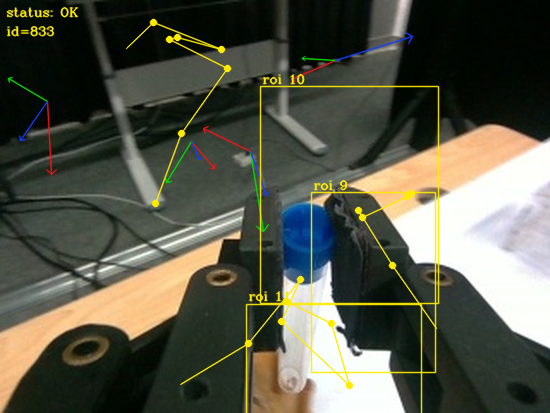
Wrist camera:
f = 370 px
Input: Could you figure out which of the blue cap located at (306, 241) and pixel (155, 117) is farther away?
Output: pixel (155, 117)
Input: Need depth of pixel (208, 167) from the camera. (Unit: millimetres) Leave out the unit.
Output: 1597
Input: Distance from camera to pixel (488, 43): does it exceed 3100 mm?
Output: No.
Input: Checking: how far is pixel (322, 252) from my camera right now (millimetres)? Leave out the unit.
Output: 92
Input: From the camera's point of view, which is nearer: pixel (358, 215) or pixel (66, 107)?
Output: pixel (358, 215)
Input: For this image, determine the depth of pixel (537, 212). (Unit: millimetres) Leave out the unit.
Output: 350
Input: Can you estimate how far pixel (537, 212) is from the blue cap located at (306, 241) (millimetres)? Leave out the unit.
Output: 351
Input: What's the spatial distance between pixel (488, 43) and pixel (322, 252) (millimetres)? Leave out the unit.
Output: 1481
